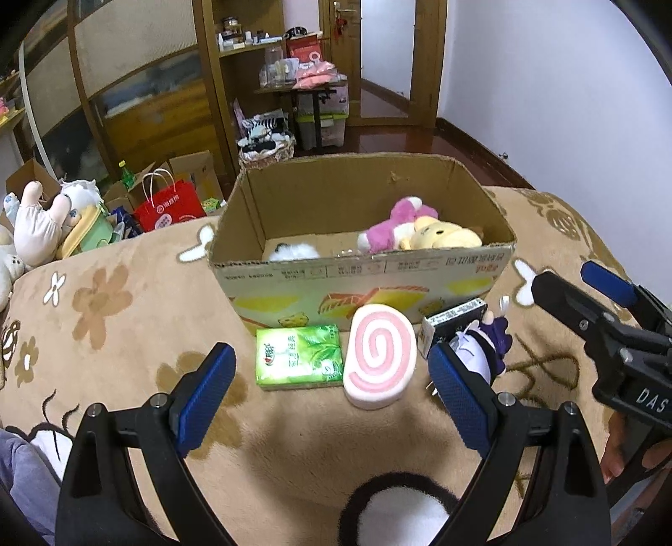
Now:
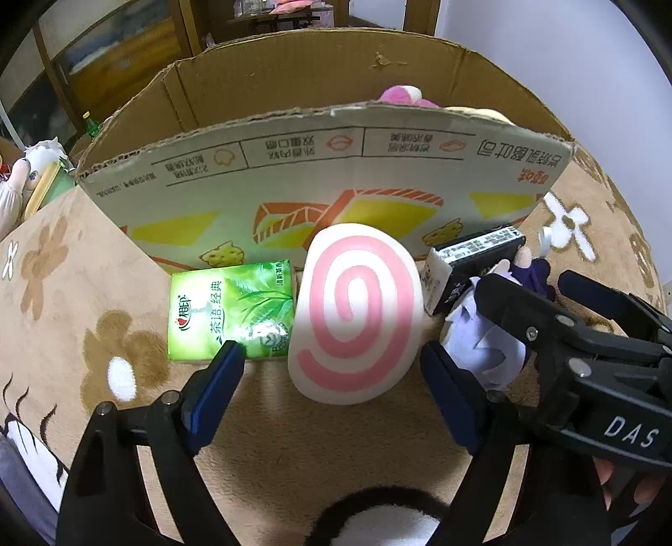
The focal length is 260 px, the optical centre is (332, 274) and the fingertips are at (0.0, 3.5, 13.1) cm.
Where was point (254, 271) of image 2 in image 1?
[316, 331]
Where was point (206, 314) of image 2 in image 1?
[286, 356]
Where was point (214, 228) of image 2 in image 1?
[295, 304]
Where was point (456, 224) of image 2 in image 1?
[439, 300]
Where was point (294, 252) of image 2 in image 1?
[338, 320]
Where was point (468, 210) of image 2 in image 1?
[446, 292]
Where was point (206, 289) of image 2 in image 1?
[284, 340]
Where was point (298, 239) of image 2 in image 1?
[343, 312]
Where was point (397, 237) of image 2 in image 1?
[403, 310]
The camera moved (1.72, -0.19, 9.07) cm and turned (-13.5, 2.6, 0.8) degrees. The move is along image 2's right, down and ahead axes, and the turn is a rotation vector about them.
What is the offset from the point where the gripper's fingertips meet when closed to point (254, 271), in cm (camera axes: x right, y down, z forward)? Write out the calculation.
In image 1: (316, 331)
Lens distortion: small
Without the rotation = (316, 331) rotated by (13.5, -2.6, -0.8) degrees = (305, 269)
Disparity in x = 305 - 254 = 51 px
Pixels from centre = 305 - 332 = -27 px
Depth = (focal length * move right - pixels from centre * move ahead) / disparity = (260 * 1.72 - (-27) * 9.07) / 51 = (447.2 - (-244.89)) / 51 = 692.09 / 51 = 13.6 cm
Right of the camera = (x - centre x) * depth / focal length = (254 - 332) * 13.6 / 260 = -4.1 cm
Down from the camera = (y - centre y) * depth / focal length = (271 - 274) * 13.6 / 260 = -0.2 cm
From the fingertips = (right, down, depth) - fingertips = (-4.1, -0.2, 13.6) - (0.0, 3.5, 13.1) = (-4.1, -3.7, 0.5) cm
Between the fingers? no
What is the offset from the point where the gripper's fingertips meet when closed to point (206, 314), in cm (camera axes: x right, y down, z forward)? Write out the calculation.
In image 1: (286, 356)
Lens distortion: too large to triangulate
Estimated depth ≈ 12.1 cm
Right of the camera ≈ -6.4 cm
Down from the camera ≈ 2.1 cm
From the fingertips = (right, down, depth) - fingertips = (-6.4, 2.1, 12.1) - (0.0, 3.5, 13.1) = (-6.4, -1.4, -1.0) cm
Between the fingers? no
